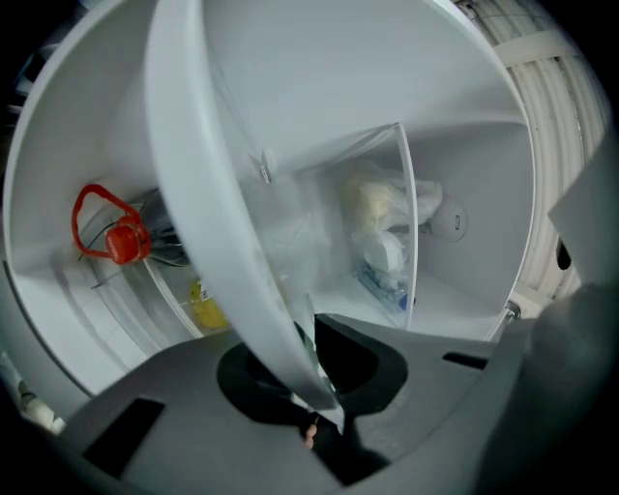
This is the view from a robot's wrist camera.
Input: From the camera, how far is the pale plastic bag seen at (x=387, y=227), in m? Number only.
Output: 0.306
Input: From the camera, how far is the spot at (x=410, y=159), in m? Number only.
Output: 0.162
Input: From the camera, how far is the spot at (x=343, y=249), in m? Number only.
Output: 0.494
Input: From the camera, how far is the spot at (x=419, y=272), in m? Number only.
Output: 0.431
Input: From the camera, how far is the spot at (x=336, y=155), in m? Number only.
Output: 0.285
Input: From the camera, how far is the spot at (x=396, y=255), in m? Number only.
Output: 0.287
